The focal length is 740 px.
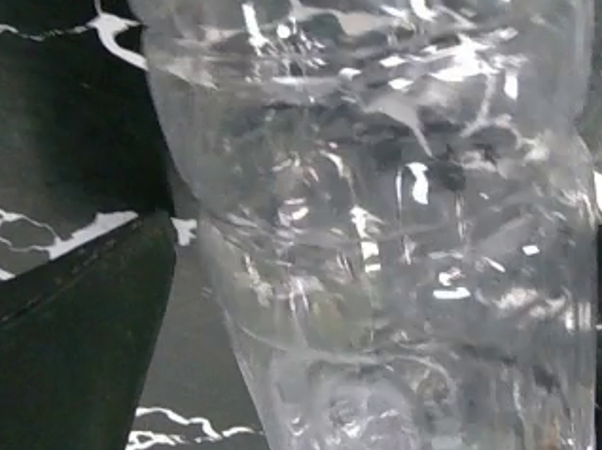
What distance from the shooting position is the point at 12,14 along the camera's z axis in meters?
0.130

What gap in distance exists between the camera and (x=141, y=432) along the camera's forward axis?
0.188 m

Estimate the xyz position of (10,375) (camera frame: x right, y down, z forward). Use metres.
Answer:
(-0.035, 0.018, 0.096)

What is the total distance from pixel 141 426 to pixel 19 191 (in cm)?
6.8

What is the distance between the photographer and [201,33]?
11.9 cm

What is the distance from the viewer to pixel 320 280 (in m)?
0.127

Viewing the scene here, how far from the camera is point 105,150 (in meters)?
0.146

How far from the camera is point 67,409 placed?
0.112 m

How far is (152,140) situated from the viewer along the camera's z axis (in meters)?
0.146

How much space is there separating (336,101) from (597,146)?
0.072 metres

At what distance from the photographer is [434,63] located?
115mm

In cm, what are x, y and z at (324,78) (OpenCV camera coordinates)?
(0.4, -2.3, 11.6)

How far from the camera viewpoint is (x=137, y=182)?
5.94 inches

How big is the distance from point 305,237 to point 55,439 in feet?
0.152

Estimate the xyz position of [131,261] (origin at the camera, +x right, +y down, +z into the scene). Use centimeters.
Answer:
(-2.8, 0.6, 13.1)

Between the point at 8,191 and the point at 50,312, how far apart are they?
54 mm
